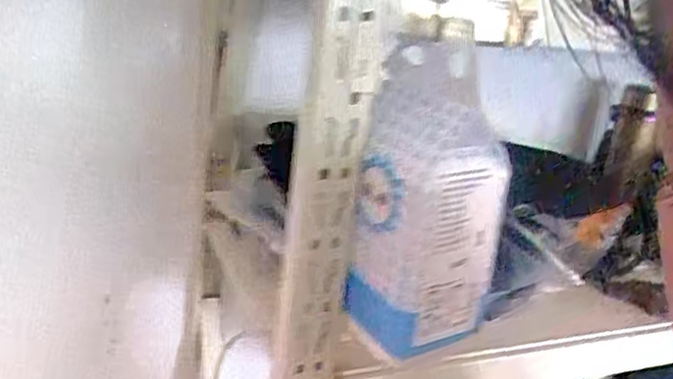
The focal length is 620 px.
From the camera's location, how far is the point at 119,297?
910 millimetres

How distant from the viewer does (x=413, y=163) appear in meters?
0.449

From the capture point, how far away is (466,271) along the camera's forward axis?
491 millimetres

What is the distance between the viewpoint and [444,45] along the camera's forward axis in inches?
17.86

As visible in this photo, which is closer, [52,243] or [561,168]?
[52,243]

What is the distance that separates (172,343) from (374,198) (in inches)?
24.71

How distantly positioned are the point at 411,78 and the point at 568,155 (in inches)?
24.46

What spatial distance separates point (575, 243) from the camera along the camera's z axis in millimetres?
816

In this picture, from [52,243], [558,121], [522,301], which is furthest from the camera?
[558,121]

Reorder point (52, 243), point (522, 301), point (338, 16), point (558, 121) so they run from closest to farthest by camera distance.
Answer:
point (338, 16) → point (522, 301) → point (52, 243) → point (558, 121)

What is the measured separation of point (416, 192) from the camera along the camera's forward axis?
44.1 centimetres

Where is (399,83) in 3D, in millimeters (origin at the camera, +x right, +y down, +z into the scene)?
(49, -81, 479)

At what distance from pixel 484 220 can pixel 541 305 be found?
273mm

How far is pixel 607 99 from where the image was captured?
3.363 feet

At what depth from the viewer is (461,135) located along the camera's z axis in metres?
0.445

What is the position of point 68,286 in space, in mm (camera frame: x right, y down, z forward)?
(-377, 136, 872)

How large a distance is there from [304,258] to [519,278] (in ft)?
1.075

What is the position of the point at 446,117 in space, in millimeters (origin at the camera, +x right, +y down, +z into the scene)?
(81, -53, 453)

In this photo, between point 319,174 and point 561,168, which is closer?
point 319,174

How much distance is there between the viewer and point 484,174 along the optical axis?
0.468m

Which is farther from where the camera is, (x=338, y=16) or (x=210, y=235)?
(x=210, y=235)

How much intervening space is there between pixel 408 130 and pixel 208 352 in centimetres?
68.7

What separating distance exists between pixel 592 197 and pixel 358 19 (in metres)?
0.714
